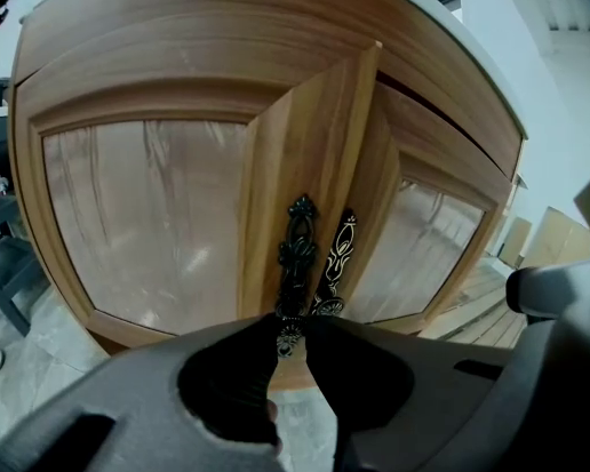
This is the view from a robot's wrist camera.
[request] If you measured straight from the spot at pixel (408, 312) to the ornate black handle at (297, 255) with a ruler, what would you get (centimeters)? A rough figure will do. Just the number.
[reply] 23
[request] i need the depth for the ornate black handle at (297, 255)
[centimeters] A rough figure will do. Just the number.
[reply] 10
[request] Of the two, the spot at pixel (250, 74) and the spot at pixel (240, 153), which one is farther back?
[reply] spot at pixel (240, 153)
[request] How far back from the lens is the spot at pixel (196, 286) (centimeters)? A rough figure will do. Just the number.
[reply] 13
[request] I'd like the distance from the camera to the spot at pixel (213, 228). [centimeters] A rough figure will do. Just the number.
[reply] 11
